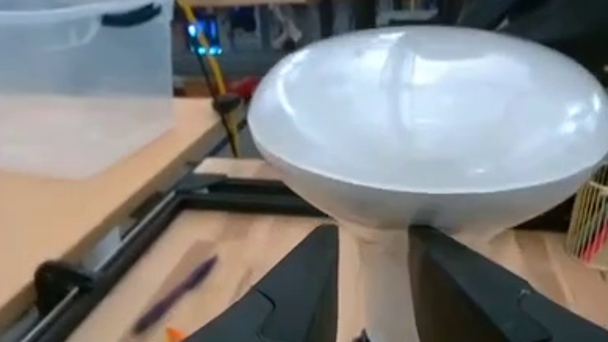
Query: From the camera's point of view, is the surface at (100,121) or the surface at (488,297) farther away? Answer in a sentence.
Result: Of the surface at (488,297) and the surface at (100,121), the one sitting further away is the surface at (100,121).
Query: Guess how far the surface at (227,133) is from the lens. Use mm. Answer in a sentence.
Result: The range from the camera to the surface at (227,133) is 1051 millimetres.
Query: camera to the surface at (389,206) distance pls
Use mm. Answer in a sentence.
Result: Looking through the camera, the surface at (389,206) is about 106 millimetres away.
Query: Do you think the surface at (125,247) or the surface at (299,32) is closer to the camera? Answer in a sentence.
Result: Comparing the surface at (125,247) with the surface at (299,32), the nearer to the camera is the surface at (125,247).
